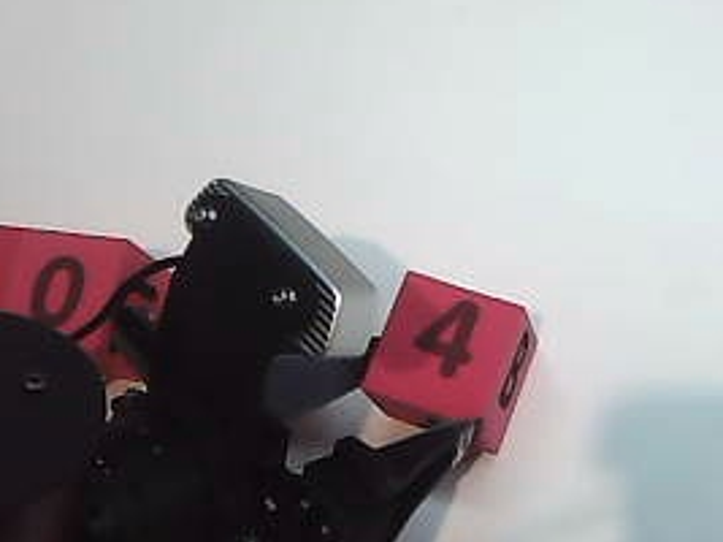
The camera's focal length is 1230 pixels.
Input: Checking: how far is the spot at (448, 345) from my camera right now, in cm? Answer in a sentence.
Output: The range from the camera to the spot at (448, 345) is 47.6 cm.
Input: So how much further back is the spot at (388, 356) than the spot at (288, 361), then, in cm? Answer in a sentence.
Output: The depth of the spot at (388, 356) exceeds that of the spot at (288, 361) by 11.2 cm.
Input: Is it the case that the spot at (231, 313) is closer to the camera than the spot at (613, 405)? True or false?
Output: true
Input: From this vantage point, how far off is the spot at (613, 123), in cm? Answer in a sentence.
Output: The range from the camera to the spot at (613, 123) is 54.3 cm.
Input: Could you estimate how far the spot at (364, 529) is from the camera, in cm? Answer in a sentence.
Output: In camera coordinates, the spot at (364, 529) has a depth of 39.6 cm.
